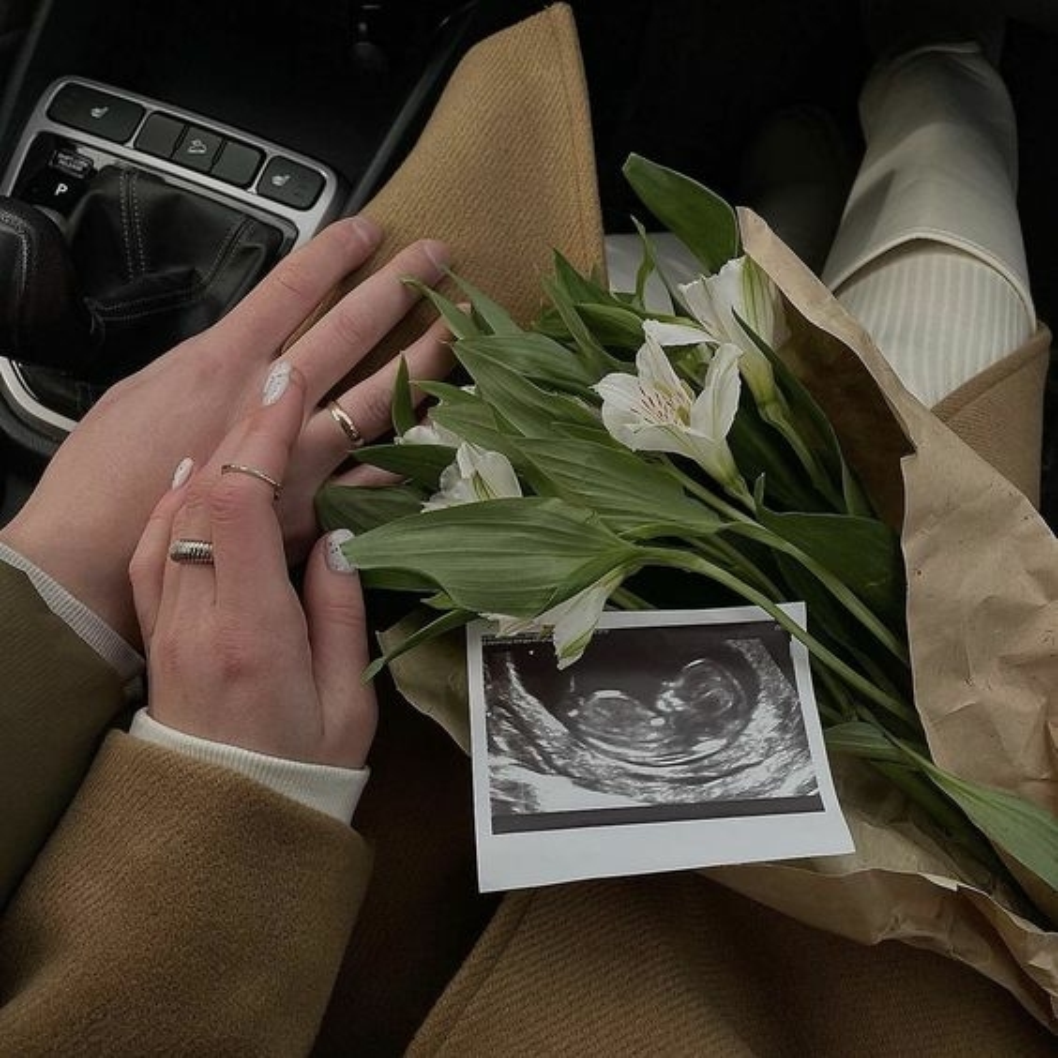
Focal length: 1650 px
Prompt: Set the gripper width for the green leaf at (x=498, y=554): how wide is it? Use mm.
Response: About 31 millimeters.

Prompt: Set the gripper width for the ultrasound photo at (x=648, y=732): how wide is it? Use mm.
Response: About 103 millimeters.

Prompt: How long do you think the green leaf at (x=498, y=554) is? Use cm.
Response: About 8.3 centimeters.

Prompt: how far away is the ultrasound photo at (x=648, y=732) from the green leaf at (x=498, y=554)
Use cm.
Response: About 7.9 centimeters.

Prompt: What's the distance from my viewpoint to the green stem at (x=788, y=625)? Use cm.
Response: About 48.3 centimeters.

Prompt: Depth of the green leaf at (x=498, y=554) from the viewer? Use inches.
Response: About 18.4 inches.

